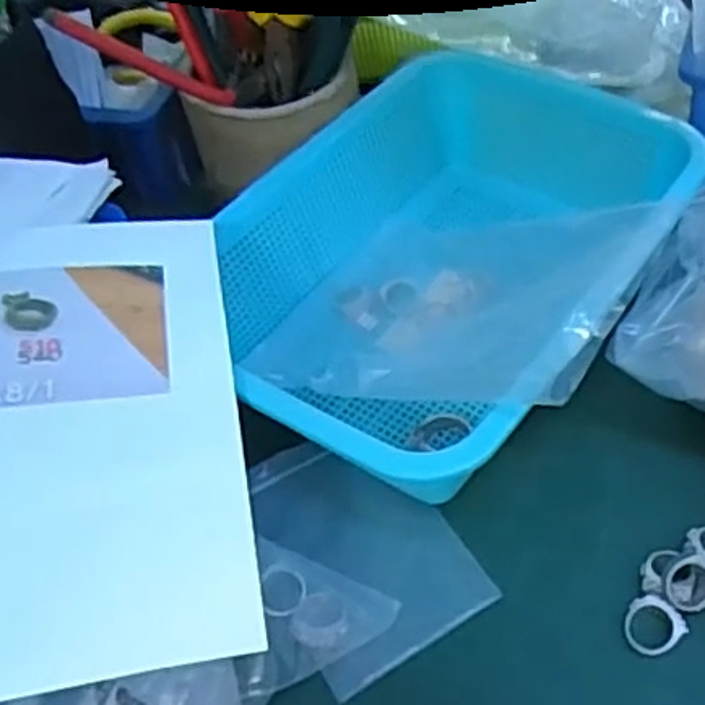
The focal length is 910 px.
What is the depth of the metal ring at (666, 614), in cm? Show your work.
Endpoints: (629, 603), (673, 647)
Physical size ~ 2.6 cm
Size in pixels = sqrt((673 - 629)**2 + (647 - 603)**2) = 62 px
Distance = focal length * physical size / size in pixels = 910 * 2.6 / 62 = 38.2 cm
